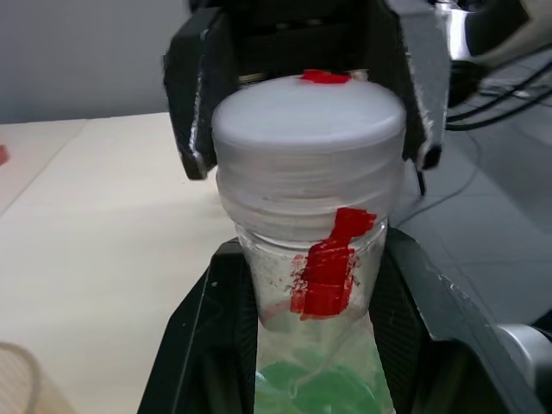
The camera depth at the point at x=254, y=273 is 7.0 centimeters.
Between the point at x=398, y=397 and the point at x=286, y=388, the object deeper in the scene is the point at x=286, y=388.
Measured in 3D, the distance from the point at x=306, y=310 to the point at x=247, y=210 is 2.6 centimeters.
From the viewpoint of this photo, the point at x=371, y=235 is 6.2 centimeters away.
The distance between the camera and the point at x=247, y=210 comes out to 6.0 centimeters.
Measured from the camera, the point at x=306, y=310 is 7.0 centimeters away.
